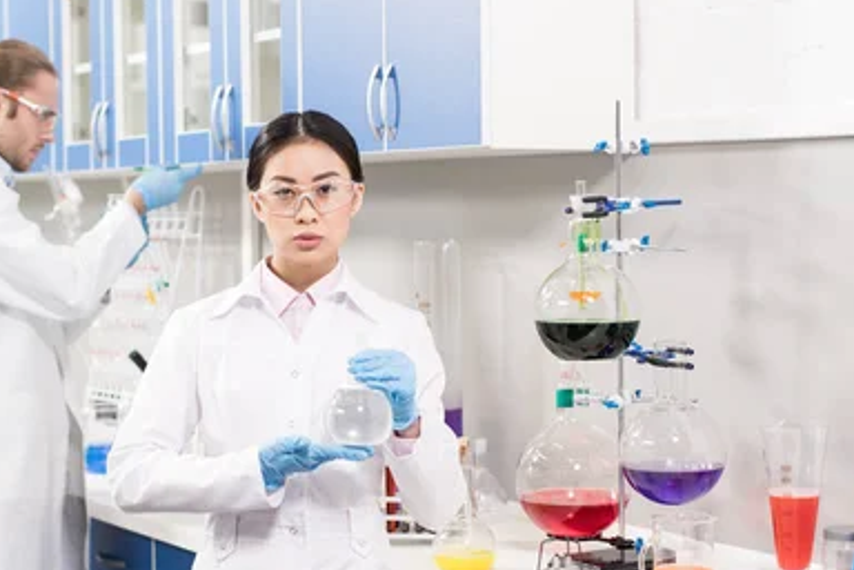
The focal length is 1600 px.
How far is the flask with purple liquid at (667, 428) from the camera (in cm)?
252.3
